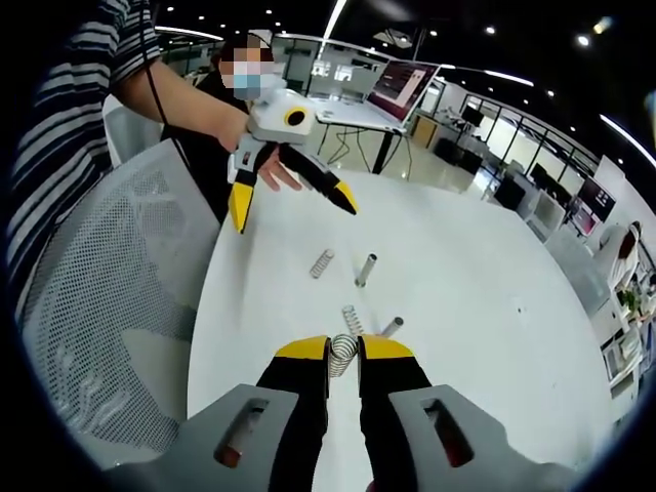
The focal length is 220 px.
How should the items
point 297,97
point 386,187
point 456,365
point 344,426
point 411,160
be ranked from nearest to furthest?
point 344,426 → point 297,97 → point 456,365 → point 386,187 → point 411,160

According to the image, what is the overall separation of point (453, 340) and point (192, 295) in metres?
0.379

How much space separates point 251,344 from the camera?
21.0cm

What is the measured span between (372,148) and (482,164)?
317.4 cm

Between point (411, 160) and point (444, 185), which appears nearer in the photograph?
point (444, 185)

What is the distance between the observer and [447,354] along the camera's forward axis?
9.70 inches

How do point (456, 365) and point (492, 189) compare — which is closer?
point (456, 365)

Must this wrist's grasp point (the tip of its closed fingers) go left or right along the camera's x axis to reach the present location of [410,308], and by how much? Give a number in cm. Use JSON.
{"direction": "right", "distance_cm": 10.4}

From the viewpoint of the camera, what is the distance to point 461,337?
0.270 metres

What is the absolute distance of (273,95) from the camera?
0.200 metres

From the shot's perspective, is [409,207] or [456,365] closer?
[456,365]

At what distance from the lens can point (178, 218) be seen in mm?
238

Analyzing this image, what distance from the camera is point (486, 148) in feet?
12.830

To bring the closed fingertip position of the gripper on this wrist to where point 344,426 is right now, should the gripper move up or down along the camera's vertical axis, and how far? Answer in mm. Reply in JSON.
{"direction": "down", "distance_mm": 127}

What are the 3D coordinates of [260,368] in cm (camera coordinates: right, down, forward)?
(-8.1, 13.4, 19.2)

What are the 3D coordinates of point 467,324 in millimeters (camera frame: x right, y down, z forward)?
(214, 135, 290)

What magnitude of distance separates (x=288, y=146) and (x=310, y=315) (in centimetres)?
21.9

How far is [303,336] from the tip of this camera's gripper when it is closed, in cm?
12.6

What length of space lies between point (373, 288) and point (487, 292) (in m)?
0.260

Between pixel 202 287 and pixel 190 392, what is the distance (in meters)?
0.159

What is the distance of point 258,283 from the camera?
272 mm

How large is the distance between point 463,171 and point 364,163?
306.5cm

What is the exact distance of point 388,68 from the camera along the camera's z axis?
25.02 inches

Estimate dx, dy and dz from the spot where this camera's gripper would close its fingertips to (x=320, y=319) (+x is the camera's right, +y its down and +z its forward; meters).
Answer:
(-0.025, 0.033, 0.130)

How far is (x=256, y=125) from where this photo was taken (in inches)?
8.32

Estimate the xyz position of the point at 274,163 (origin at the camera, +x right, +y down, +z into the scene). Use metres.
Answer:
(-0.090, -0.113, 0.289)

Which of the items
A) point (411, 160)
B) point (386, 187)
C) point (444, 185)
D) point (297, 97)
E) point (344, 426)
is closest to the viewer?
point (344, 426)
